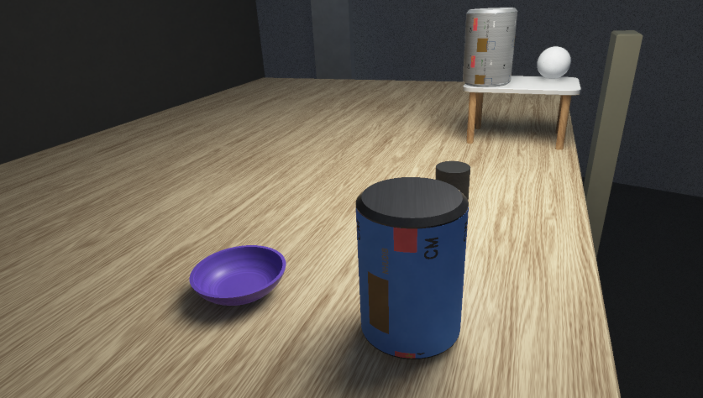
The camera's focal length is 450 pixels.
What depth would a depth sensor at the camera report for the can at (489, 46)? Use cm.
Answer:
About 67.0 centimetres.
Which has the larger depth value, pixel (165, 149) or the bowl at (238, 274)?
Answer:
Pixel (165, 149).
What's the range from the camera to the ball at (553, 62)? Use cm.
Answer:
About 70.3 centimetres.
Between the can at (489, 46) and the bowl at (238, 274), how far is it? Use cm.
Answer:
About 49.7 centimetres.
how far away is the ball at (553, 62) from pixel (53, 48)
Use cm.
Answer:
About 86.2 centimetres.
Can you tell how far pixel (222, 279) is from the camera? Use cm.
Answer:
About 40.7 centimetres.
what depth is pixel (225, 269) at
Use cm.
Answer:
About 41.5 centimetres.
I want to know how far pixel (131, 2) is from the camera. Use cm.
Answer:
About 96.2 centimetres.
